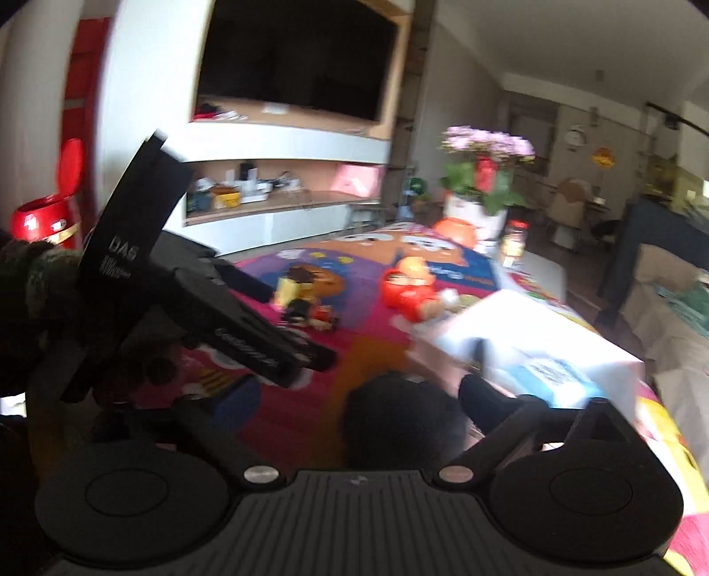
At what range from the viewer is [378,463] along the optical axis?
0.180 metres

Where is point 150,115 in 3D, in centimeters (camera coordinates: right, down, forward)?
(-93.3, -81.9, 110.3)

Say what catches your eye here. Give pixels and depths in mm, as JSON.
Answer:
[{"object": "black swan", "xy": [395, 417], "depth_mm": 187}]

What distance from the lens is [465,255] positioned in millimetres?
630

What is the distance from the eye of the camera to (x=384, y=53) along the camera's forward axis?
2.081 metres

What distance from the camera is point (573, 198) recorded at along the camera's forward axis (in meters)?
3.033

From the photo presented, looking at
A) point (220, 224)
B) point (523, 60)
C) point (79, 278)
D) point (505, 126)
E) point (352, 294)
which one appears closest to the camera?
point (79, 278)

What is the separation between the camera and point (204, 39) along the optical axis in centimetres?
107.8

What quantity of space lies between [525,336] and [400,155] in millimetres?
2801

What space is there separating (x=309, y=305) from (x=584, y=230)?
413.9 centimetres

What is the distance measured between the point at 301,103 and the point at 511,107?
468.9cm

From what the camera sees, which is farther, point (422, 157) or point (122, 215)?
point (422, 157)

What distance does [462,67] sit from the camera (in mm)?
3236

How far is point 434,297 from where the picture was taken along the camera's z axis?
388 millimetres

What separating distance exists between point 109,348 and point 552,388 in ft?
1.090

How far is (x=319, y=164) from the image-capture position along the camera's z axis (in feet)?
7.802

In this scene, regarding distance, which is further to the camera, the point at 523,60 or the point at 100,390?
the point at 523,60

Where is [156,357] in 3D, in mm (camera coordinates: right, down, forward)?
(-116, 34, 163)
